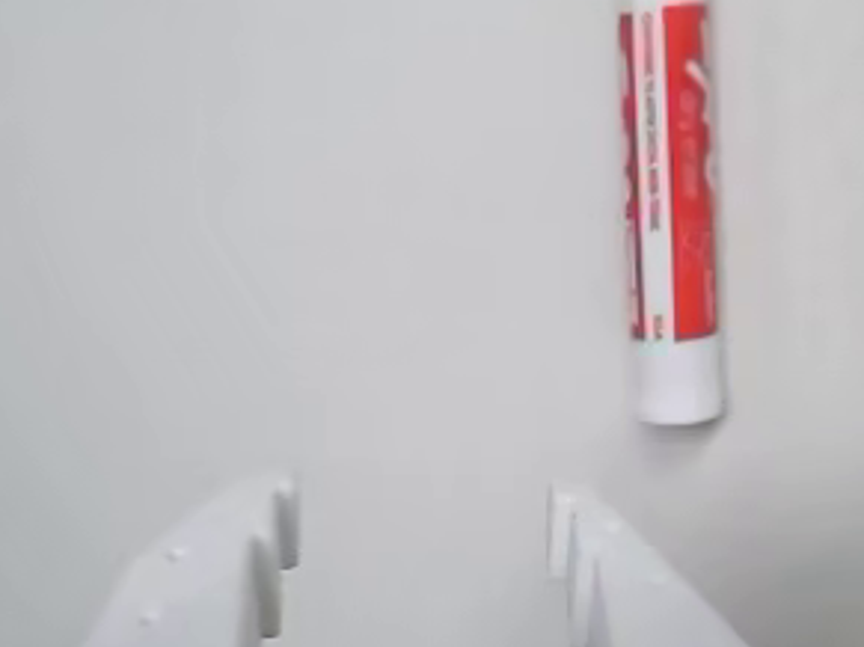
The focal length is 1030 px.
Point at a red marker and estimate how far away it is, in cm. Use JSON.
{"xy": [669, 111], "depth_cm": 18.9}
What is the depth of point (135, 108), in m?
0.222
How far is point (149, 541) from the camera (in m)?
0.248
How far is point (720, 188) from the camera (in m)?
0.200
